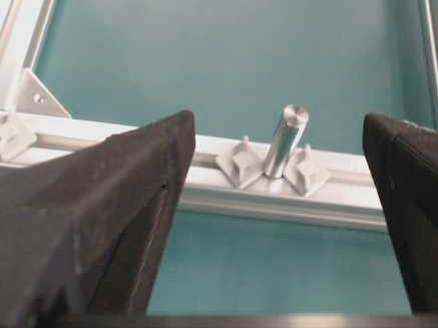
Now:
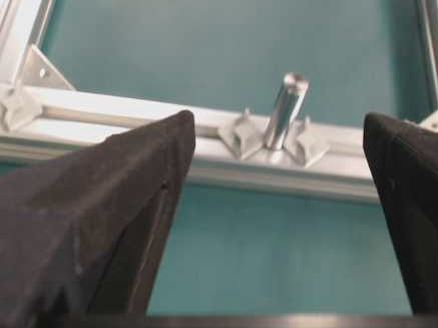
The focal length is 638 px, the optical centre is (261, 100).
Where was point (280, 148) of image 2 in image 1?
[279, 177]
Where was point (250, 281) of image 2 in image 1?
[247, 314]
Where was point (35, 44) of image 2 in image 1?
[29, 67]
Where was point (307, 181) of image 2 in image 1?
[307, 210]
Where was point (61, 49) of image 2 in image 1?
[56, 73]
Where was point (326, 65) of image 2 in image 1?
[328, 85]
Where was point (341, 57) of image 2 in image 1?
[343, 76]
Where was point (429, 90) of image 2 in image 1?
[434, 115]
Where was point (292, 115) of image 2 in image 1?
[291, 147]
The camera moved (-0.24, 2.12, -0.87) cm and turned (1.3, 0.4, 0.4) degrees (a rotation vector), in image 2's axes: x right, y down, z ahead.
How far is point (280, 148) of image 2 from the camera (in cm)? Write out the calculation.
Same point in image 1: (279, 177)
Lens distortion: small
Corrected for the turn = (279, 177) rotated by (-1.3, -0.4, -0.4) degrees = (275, 192)
Disparity in y = 192 - 148 = 44 px
Pixels from centre = 192 - 100 = 92 px
Depth = (focal length · move down - pixels from centre · move ahead) / disparity = (638 · 2.12 - 92 · (-0.87)) / 44 = (1352.56 - (-80.04)) / 44 = 1432.6 / 44 = 32.6 cm
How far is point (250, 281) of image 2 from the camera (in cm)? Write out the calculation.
Same point in image 1: (247, 314)
Lens distortion: small
Corrected for the turn = (247, 314) rotated by (-1.3, -0.4, -0.4) degrees = (244, 330)
Disparity in y = 330 - 281 = 49 px
Pixels from centre = 330 - 100 = 230 px
Depth = (focal length · move down - pixels from centre · move ahead) / disparity = (638 · 2.12 - 230 · (-0.87)) / 49 = (1352.56 - (-200.1)) / 49 = 1552.66 / 49 = 31.7 cm
